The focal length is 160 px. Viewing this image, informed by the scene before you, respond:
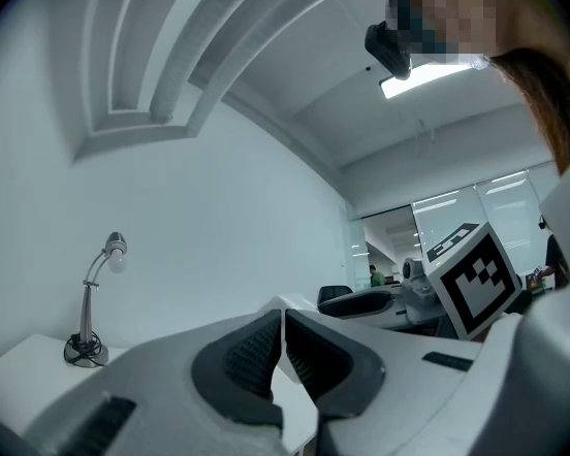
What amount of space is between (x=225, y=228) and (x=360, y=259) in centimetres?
204.6

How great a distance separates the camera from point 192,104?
80.2 centimetres

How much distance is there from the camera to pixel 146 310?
456 mm

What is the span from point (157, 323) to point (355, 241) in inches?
91.87

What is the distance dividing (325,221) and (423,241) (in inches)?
62.13

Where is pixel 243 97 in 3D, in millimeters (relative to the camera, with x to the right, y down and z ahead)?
(-446, -1423, 1387)

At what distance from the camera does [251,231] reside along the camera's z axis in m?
0.946

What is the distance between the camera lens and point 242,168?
3.304 feet

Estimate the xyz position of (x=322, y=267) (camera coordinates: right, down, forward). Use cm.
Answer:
(36.1, 37.9, 143.7)

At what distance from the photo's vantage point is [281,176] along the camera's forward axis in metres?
1.301

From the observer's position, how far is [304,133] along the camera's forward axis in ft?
7.040

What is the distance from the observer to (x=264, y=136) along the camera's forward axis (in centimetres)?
127.4

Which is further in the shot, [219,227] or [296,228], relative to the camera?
[296,228]

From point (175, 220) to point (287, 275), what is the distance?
2.583 ft

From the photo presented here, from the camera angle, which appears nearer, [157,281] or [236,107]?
[157,281]

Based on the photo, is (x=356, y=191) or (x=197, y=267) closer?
(x=197, y=267)

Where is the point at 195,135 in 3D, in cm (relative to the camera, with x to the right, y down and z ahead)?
(-52.9, -55.7, 78.2)

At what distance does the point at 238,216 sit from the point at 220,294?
45.1cm

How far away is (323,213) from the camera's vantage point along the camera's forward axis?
1702 mm

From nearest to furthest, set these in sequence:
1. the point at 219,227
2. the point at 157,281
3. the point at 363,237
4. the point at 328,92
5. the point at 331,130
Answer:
1. the point at 157,281
2. the point at 219,227
3. the point at 328,92
4. the point at 331,130
5. the point at 363,237

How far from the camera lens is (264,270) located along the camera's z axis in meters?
0.949

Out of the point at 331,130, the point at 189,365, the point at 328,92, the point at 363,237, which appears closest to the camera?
the point at 189,365

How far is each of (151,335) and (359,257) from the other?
2398 millimetres
